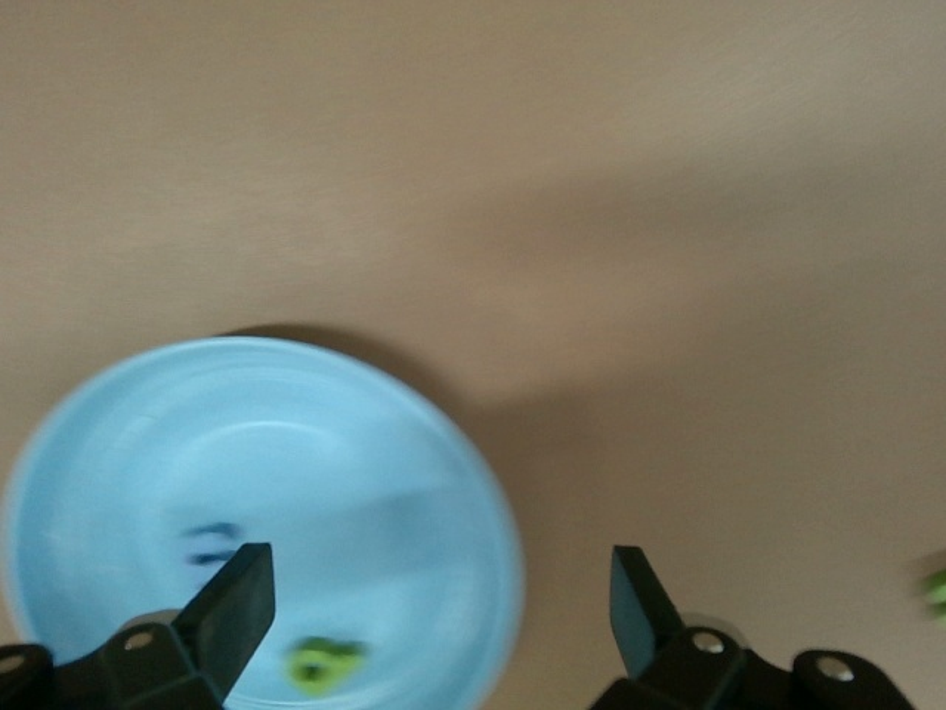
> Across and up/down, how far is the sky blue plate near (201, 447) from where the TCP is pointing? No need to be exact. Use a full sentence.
For the TCP to aim directly at the sky blue plate, the required in-plane correction is 104 millimeters left and 20 millimeters up.
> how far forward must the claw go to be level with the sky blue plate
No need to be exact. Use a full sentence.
The forward offset of the sky blue plate from the gripper's fingertips along the approach axis is 73 millimeters.
